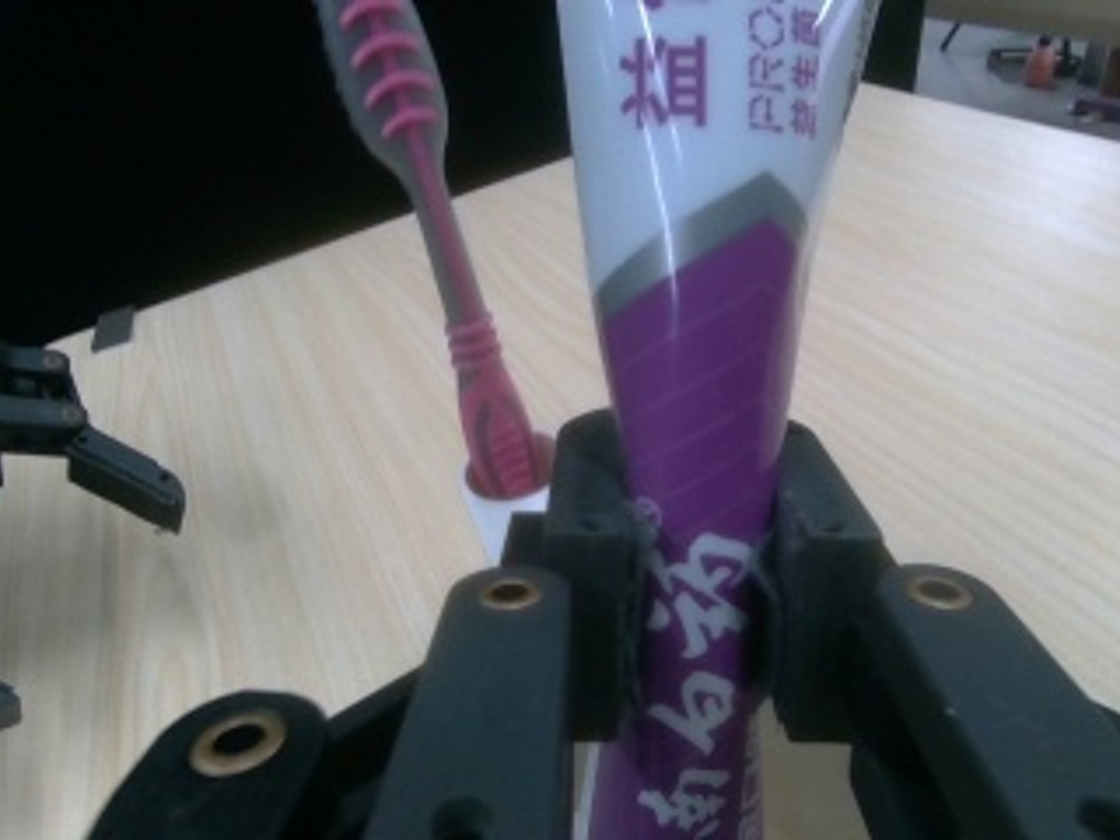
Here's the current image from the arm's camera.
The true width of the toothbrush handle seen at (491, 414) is 1.1 cm.
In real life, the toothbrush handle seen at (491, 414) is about 2.8 cm long.
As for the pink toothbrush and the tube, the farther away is the pink toothbrush.
